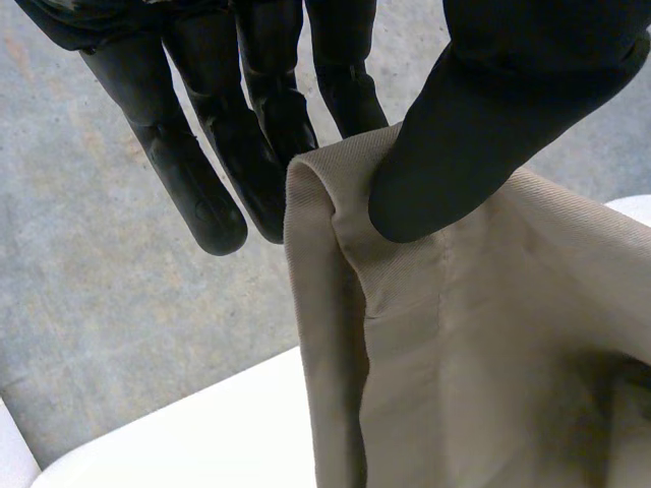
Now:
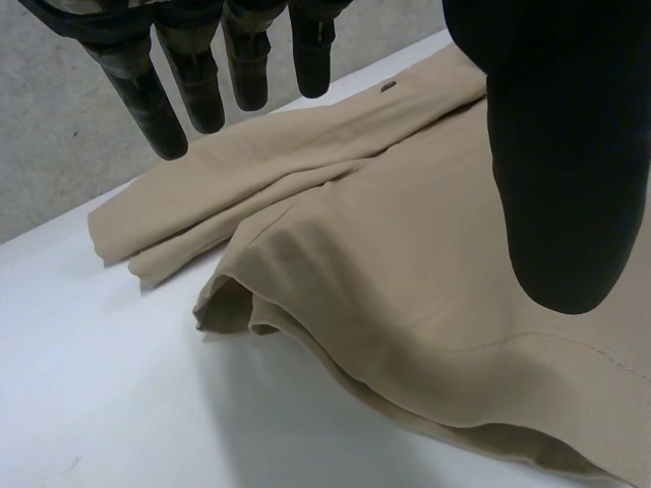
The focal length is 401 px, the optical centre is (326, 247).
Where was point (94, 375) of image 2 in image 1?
out of view
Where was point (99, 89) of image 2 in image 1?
[259, 276]
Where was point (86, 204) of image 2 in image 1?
[229, 379]
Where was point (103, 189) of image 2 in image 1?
[246, 365]
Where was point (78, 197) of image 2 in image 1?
[224, 371]
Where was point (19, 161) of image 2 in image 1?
[184, 337]
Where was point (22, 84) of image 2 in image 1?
[201, 273]
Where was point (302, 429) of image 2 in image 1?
out of view
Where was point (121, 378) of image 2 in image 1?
out of view
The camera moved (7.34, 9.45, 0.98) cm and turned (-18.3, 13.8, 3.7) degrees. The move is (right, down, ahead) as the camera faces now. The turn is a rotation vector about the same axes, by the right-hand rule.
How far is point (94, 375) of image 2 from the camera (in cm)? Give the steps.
Same point in image 1: out of view, so can't triangulate
Depth by eye ≈ 24.5 cm
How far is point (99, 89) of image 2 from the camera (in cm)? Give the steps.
Same point in image 1: (259, 276)
Lens distortion: small
Without the rotation = (259, 276) rotated by (18.3, -13.8, -3.7) degrees = (147, 151)
Disparity in y = 151 - 89 = 62 px
Pixels from centre = 151 - 247 = -96 px
Depth = (focal length * move down - pixels from centre * move ahead) / disparity = (401 * 9.45 - (-96) * 0.98) / 62 = (3789.45 - (-94.08)) / 62 = 3883.53 / 62 = 62.6 cm
